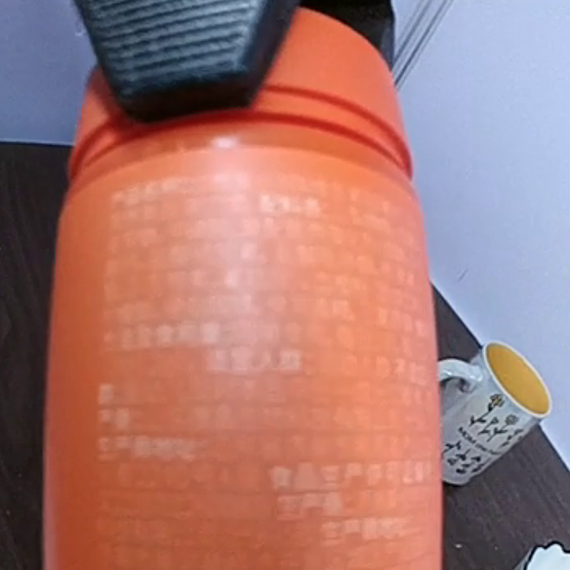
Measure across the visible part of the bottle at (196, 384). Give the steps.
Physical span ≈ 4.4 cm
Edges: (48, 384), (435, 384)
Span in pixels = 435 - 48 = 387 px
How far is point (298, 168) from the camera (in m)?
0.054
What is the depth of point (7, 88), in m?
0.581
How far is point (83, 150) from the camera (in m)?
0.064
